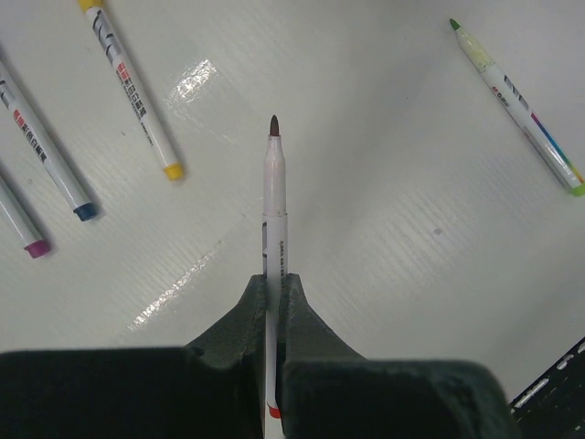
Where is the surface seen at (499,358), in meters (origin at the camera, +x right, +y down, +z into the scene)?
(0.134, 0.090, 0.233)

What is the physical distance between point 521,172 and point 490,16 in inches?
3.79

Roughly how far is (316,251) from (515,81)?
0.525 feet

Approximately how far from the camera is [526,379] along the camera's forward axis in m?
0.236

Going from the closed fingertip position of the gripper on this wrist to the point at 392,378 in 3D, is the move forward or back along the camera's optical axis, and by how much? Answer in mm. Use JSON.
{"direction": "back", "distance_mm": 115}

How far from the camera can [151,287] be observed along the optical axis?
21.3 centimetres

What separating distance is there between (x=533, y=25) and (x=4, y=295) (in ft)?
1.168

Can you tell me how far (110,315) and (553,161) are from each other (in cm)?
28.7

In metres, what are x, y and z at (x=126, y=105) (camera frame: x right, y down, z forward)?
(-0.098, -0.067, 0.202)

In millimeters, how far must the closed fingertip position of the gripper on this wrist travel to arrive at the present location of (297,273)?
71

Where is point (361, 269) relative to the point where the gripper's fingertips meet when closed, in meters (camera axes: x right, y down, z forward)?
(0.048, 0.004, 0.073)

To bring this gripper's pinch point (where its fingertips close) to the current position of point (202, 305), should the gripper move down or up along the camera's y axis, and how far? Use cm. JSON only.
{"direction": "down", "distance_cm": 2.6}

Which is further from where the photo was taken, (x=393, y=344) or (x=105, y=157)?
(x=393, y=344)

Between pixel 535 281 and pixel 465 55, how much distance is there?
0.150 m

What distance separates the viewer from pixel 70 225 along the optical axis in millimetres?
206

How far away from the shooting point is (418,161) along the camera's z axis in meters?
0.217

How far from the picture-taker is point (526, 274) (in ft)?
0.750

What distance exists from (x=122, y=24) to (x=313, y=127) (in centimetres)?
12.2

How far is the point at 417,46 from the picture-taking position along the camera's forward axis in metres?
0.210

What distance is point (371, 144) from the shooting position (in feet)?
0.701

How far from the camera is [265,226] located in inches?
5.32

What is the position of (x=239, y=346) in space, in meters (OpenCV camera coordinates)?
(-0.013, 0.028, 0.080)

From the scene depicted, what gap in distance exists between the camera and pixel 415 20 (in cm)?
20.8
